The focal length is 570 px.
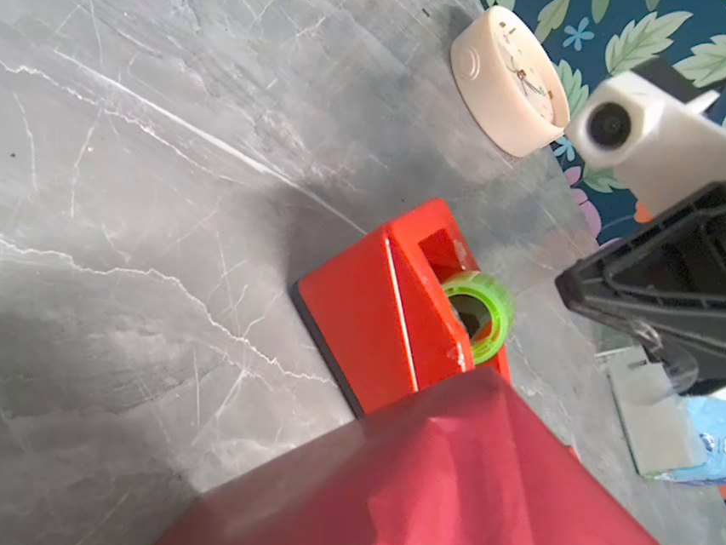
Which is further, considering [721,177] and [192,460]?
[721,177]

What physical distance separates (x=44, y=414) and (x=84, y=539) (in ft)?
0.145

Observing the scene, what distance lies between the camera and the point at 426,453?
0.120 meters

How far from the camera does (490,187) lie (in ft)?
1.785

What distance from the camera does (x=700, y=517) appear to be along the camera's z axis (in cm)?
59.8

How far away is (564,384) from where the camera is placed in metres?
0.500

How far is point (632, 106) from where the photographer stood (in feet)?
1.051

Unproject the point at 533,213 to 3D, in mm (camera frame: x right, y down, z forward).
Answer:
(144, -44, 593)

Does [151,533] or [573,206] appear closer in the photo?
[151,533]

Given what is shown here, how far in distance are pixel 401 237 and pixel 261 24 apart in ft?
0.629

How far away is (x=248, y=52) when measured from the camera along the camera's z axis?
364mm

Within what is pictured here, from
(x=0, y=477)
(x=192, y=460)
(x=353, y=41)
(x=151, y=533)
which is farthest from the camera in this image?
(x=353, y=41)

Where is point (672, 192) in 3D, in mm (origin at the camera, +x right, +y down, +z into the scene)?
(143, -32, 336)

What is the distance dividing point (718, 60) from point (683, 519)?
40.7cm

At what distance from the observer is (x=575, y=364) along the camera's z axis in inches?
20.88

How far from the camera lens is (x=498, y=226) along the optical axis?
52.8 cm

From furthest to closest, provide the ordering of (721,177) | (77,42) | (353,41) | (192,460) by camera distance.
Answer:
(353,41)
(721,177)
(77,42)
(192,460)

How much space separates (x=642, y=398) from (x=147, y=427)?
457 millimetres

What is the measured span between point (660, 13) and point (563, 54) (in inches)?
3.43

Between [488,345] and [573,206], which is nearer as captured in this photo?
[488,345]

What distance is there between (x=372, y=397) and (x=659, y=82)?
195 millimetres

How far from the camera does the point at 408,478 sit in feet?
0.372

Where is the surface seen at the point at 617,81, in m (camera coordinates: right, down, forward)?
(0.112, -0.080, 0.326)
